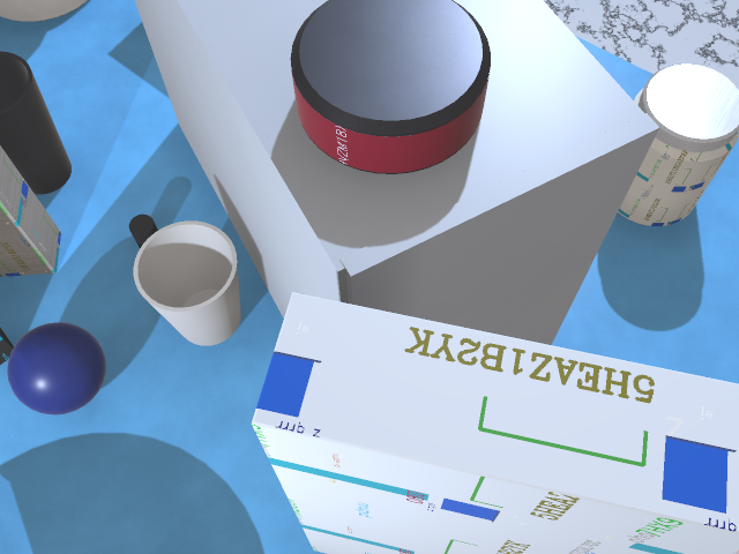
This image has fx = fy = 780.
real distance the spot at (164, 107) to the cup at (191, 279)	19.8cm
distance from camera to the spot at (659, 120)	56.2cm
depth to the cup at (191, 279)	61.4cm
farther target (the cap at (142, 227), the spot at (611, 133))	the cap at (142, 227)
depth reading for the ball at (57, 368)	53.8cm
